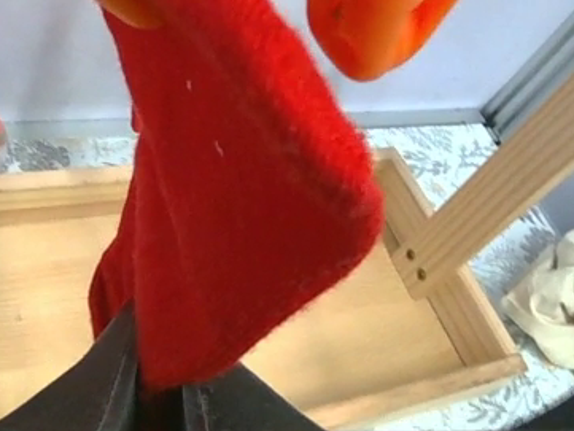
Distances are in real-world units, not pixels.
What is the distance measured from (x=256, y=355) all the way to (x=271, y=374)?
0.018 metres

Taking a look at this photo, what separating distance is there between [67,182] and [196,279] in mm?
445

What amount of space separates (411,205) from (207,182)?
1.916 ft

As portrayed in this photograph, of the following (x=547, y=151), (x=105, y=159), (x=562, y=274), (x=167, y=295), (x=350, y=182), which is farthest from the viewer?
(x=562, y=274)

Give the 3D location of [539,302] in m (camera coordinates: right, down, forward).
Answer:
(0.220, 0.078, 0.649)

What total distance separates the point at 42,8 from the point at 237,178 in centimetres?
48.6

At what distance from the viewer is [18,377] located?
0.446 meters

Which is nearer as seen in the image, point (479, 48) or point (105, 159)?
point (105, 159)

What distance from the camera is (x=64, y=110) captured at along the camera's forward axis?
60.3cm

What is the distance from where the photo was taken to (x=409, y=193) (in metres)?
0.663

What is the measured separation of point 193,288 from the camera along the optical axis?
95 mm

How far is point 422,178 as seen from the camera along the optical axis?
2.519 ft

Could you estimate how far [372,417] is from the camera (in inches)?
19.86

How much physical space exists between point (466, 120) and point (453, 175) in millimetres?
127

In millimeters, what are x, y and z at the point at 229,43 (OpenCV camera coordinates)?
(-6, -18, 74)

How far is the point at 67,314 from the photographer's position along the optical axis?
1.608ft

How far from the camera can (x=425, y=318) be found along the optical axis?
0.639 metres

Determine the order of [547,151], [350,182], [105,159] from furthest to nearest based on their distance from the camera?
[105,159] > [547,151] > [350,182]

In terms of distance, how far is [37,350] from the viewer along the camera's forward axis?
464 mm

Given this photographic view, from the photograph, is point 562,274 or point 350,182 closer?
point 350,182

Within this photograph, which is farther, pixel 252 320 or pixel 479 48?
pixel 479 48

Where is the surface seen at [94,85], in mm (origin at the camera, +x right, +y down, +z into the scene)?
(-173, -117, 596)
